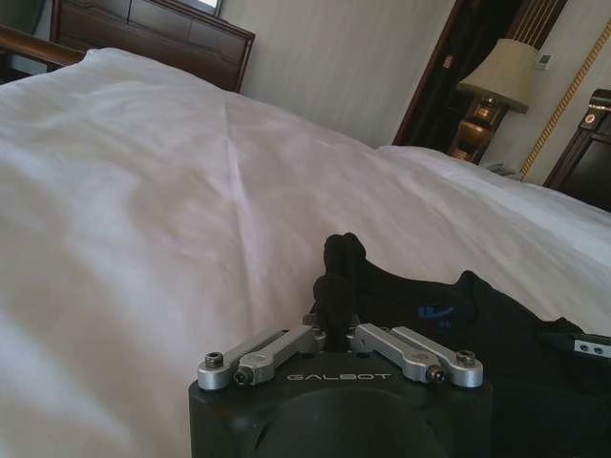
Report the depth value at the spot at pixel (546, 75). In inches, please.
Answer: 86.4 in
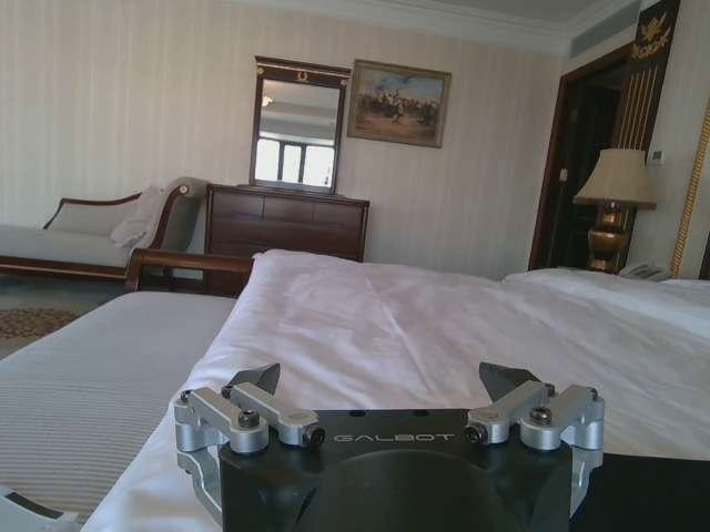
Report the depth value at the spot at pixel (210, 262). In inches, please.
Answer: 65.9 in
